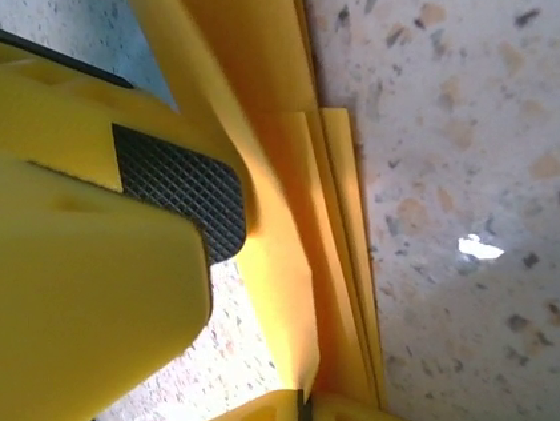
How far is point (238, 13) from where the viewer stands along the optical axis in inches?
2.85

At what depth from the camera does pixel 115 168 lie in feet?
0.279

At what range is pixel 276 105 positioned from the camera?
0.240 ft

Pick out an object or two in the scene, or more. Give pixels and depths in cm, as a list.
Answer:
- paper (273, 207): 8.0 cm

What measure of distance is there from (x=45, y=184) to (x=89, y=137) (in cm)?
3.1

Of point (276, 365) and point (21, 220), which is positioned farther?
point (276, 365)

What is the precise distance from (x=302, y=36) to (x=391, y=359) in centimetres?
4.6

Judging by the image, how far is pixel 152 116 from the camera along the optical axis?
3.57 inches

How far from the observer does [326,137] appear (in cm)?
6.9

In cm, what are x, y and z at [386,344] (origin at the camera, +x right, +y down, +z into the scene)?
(1.5, 1.9, 7.4)

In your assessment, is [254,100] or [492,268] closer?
[492,268]

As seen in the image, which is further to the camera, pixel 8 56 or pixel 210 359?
pixel 210 359

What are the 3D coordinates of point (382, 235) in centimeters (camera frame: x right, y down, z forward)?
(1.4, 0.3, 6.8)

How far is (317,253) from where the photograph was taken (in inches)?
3.01

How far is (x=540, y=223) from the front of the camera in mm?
49

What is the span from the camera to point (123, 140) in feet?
0.273

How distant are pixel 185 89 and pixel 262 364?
6.0 centimetres
